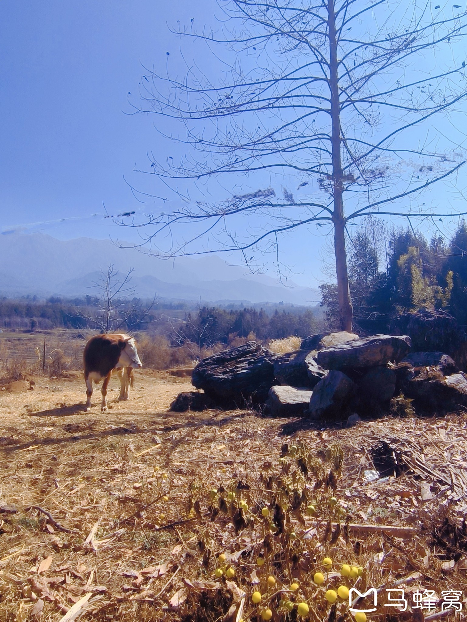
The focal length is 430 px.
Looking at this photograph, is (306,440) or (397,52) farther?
(397,52)

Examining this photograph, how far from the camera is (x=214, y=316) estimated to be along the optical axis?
3319 cm

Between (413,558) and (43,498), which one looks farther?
(43,498)

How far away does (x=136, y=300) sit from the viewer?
28.7m

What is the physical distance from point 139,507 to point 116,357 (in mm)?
6321

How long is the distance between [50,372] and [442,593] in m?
16.4

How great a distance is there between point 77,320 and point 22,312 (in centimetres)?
3577

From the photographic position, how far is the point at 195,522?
313cm

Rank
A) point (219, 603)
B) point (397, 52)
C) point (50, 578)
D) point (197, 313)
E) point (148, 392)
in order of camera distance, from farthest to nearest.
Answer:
point (197, 313) → point (148, 392) → point (397, 52) → point (50, 578) → point (219, 603)

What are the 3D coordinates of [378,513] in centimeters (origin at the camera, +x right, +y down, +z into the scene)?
(102, 142, 304)

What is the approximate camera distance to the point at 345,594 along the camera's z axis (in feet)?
5.97

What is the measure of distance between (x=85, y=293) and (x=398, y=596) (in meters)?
29.2

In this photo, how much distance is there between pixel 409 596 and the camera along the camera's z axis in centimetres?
218

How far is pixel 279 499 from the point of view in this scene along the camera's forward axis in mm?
2613

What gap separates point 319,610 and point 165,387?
11.4 m

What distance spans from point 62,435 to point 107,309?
16223mm

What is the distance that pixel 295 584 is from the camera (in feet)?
6.63

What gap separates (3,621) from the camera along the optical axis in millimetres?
2238

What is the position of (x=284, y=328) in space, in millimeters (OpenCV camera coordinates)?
(3702, 1249, 31594)

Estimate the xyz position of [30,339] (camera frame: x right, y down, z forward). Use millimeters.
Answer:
(-18694, 2647, 40031)

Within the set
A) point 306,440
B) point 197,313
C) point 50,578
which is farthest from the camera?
point 197,313

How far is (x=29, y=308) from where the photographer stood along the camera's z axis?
67688 millimetres

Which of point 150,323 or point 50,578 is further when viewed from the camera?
point 150,323
